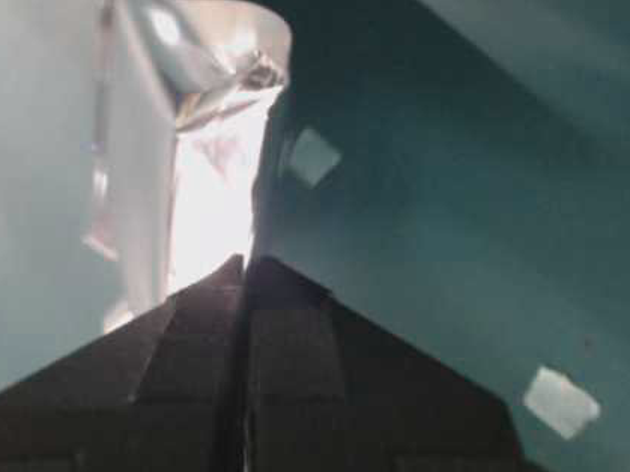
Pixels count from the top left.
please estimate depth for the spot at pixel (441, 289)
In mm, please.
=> 242mm.
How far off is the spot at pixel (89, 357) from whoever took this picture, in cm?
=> 10.4cm.
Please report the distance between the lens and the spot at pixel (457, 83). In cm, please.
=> 23.3cm.
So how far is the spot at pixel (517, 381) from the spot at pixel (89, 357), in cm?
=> 15.0cm.
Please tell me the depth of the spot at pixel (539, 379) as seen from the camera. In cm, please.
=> 23.1cm.
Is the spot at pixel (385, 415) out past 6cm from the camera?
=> Yes.
